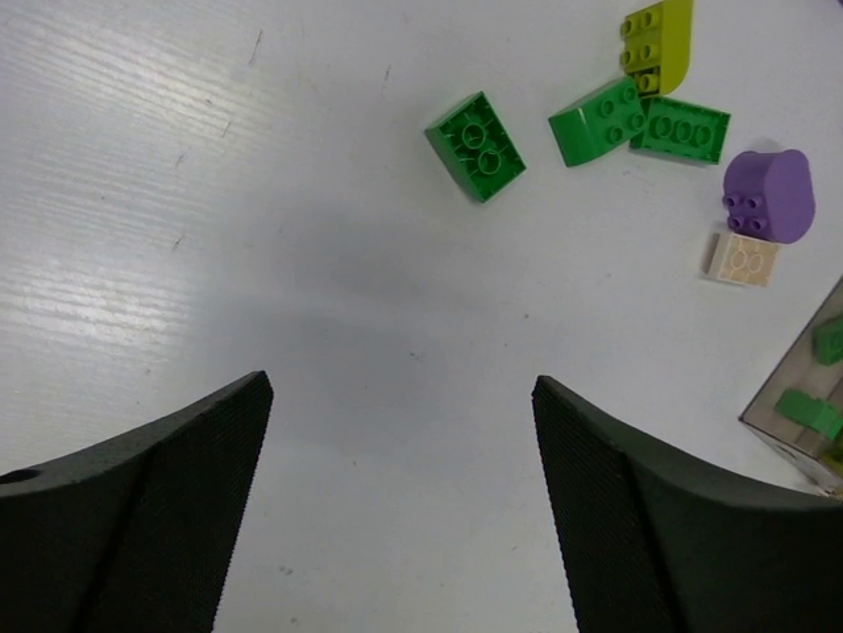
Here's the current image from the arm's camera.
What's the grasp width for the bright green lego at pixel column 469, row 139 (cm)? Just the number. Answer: 3.5
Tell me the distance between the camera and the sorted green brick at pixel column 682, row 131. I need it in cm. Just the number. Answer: 32.0
